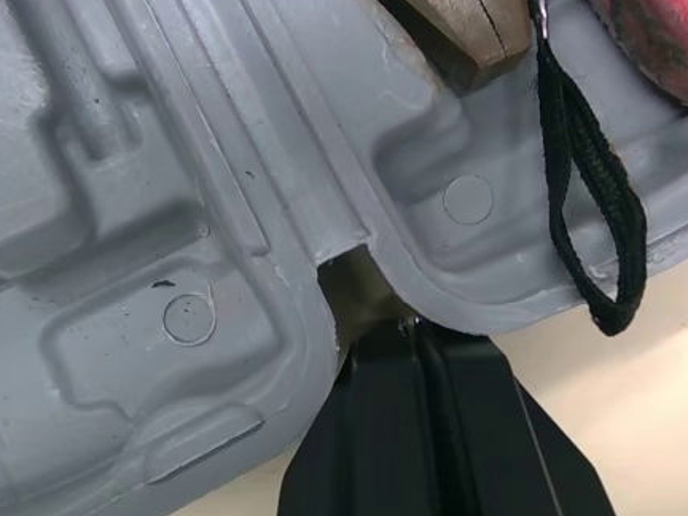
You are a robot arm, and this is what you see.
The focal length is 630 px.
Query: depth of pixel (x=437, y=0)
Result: About 9.1 centimetres.
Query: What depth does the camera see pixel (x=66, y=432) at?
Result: About 9.6 centimetres.
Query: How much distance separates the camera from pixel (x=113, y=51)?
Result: About 9.3 centimetres.
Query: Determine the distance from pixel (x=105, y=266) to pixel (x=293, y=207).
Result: About 3.4 centimetres.
